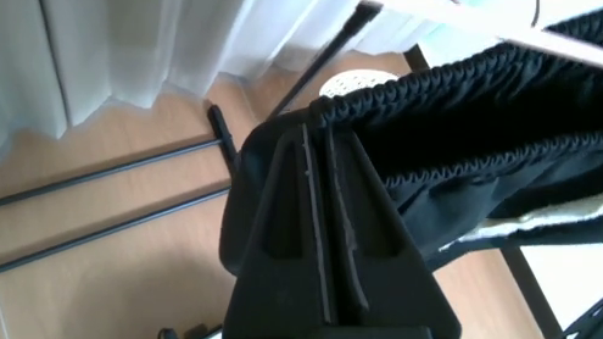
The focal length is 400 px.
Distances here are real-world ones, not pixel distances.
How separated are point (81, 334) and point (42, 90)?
23.67 inches

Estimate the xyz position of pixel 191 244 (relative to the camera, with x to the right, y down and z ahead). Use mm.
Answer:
(-322, 219, 1157)

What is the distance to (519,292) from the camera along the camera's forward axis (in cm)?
158.6

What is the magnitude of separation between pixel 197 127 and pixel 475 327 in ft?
3.92

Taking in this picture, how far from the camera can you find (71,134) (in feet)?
3.71

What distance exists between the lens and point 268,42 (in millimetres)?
1218

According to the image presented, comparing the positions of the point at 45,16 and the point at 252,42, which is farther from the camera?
the point at 252,42

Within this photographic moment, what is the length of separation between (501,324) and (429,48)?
3.508 feet

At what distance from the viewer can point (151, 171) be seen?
118.6 centimetres

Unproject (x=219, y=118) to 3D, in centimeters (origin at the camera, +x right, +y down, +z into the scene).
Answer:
(-27.6, -17.1, 132.3)

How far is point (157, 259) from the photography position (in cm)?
110.6

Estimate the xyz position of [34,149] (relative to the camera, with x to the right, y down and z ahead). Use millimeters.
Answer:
(-752, -57, 1082)

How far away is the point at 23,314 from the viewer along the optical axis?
3.096ft

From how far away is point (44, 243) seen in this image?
39.93 inches

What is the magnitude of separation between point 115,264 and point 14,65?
1.803ft

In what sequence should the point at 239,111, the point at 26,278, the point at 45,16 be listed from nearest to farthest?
the point at 45,16 → the point at 26,278 → the point at 239,111

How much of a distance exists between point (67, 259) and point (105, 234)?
0.11 m

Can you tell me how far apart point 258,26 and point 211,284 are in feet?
2.49

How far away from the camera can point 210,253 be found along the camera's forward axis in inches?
45.99

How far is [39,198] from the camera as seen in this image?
3.427 feet

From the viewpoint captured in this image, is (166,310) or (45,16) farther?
(166,310)

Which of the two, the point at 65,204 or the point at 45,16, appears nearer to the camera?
the point at 45,16

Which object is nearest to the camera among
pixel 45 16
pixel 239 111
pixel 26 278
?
pixel 45 16
